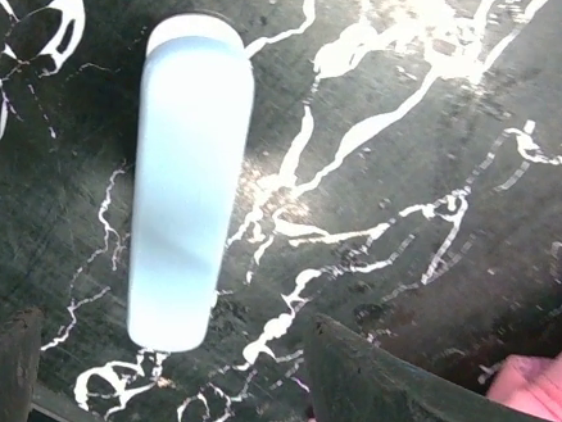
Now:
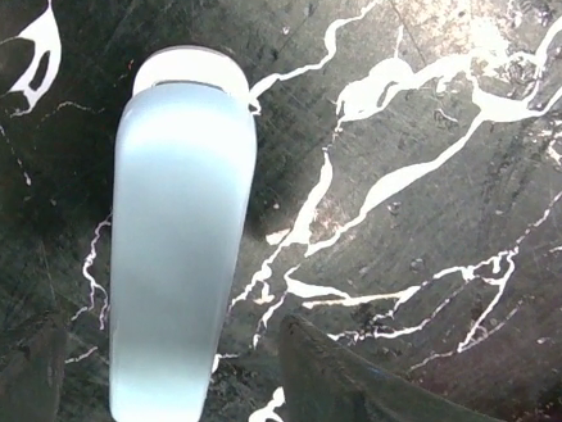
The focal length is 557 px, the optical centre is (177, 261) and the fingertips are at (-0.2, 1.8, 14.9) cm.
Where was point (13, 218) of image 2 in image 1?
[39, 168]
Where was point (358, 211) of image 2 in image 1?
[334, 156]
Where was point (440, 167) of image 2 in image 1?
[403, 117]
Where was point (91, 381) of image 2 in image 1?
[104, 320]
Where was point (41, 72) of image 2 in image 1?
[67, 37]
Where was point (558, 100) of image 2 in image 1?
[496, 58]
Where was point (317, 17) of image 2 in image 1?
out of view
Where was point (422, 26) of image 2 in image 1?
out of view
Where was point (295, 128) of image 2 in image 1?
[281, 85]
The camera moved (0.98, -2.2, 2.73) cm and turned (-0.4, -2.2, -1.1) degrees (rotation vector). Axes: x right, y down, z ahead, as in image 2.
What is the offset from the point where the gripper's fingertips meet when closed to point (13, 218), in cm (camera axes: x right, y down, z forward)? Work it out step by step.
Same point in image 1: (39, 168)
Lens distortion: small
With the camera's turn undone = (39, 168) rotated by (0.4, 2.2, 1.1) degrees = (63, 162)
Parallax in y = 162 - 218 = -56 px
Pixels from centre = 162 - 261 = -99 px
Depth = (focal length * move down - pixels from centre * move ahead) / parallax = (557 * (-2.2) - (-99) * 2.73) / (-56) = (-1225.4 - (-270.27)) / (-56) = -955.13 / (-56) = 17.1 cm
Right of the camera = (x - centre x) * depth / focal length = (13 - 177) * 17.1 / 557 = -5.0 cm
Down from the camera = (y - centre y) * depth / focal length = (218 - 261) * 17.1 / 557 = -1.3 cm
From the fingertips = (right, down, depth) - fingertips = (-5.0, -1.3, 17.1) - (-0.2, 1.8, 14.9) = (-4.8, -3.1, 2.2) cm
If I closed now, would that point be between the fingertips? no
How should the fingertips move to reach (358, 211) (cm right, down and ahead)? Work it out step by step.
Same point in image 1: (334, 156)
Lens distortion: small
With the camera's turn undone = (334, 156) rotated by (0.4, 2.2, 1.1) degrees = (360, 154)
Parallax in y = 154 - 211 = -57 px
Pixels from centre = 154 - 261 = -107 px
Depth = (focal length * move down - pixels from centre * move ahead) / parallax = (557 * (-2.2) - (-107) * 2.73) / (-57) = (-1225.4 - (-292.11)) / (-57) = -933.29 / (-57) = 16.4 cm
Right of the camera = (x - centre x) * depth / focal length = (358 - 177) * 16.4 / 557 = 5.3 cm
Down from the camera = (y - centre y) * depth / focal length = (211 - 261) * 16.4 / 557 = -1.5 cm
From the fingertips = (right, down, depth) - fingertips = (5.3, -1.5, 16.4) - (-0.2, 1.8, 14.9) = (5.5, -3.3, 1.5) cm
If I closed now, would that point be between the fingertips? no
